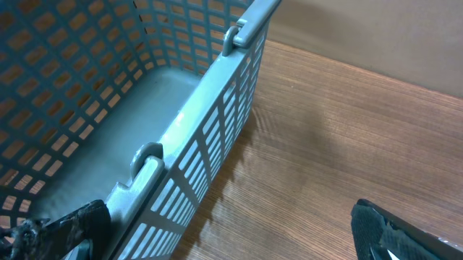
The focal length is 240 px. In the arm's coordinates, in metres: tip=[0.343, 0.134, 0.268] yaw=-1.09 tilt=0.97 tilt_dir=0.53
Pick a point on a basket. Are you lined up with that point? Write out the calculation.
Basket: at (127, 93)
Going straight down, the gripper lands at: (242, 248)
Gap right in the picture ≈ -0.220 m
Gap up in the picture ≈ 0.265 m
Picture right, in the arm's axes = (cos(yaw), sin(yaw)) = (cos(-1.09), sin(-1.09)) = (0.462, -0.887)
Picture up, in the arm's axes = (-sin(yaw), cos(yaw)) = (0.887, 0.462)
Move = gap right × picture right + gap up × picture up = -0.220 × (0.462, -0.887) + 0.265 × (0.887, 0.462) = (0.133, 0.318) m
Target = tip + move = (0.343, 0.134) + (0.133, 0.318) = (0.476, 0.452) m
Length of the move = √(0.133² + 0.318²) = 0.345 m
Lined up (within 0.02 m)? 0.345 ≥ 0.02, so no
